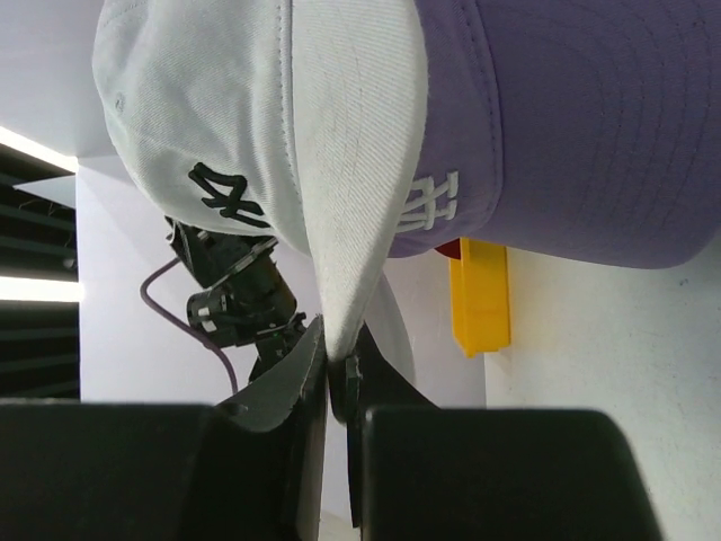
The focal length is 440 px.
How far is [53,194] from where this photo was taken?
4.299 ft

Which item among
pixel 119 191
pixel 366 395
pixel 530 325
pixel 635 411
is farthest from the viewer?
pixel 119 191

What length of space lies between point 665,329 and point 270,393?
0.727 ft

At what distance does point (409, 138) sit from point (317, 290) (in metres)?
0.893

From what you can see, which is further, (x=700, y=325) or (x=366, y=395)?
(x=700, y=325)

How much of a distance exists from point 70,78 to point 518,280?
0.811 meters

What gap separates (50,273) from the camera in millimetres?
2582

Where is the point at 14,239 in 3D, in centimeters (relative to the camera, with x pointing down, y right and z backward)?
(-20.5, -188.1, -236.5)

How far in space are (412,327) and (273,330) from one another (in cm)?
49.1

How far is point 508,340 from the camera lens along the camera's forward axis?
616mm

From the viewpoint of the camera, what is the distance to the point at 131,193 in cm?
106.8

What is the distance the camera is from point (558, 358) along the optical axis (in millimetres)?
402

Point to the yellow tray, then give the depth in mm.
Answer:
(479, 299), 616 mm

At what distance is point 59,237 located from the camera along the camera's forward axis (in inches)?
104.27

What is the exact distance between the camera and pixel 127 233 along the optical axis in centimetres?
106.5

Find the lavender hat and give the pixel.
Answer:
[563, 124]

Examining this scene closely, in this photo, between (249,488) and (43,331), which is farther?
(43,331)

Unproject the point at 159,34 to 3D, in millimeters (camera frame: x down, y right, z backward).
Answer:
(-99, -82, -177)

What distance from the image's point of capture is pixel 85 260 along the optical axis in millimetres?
1081
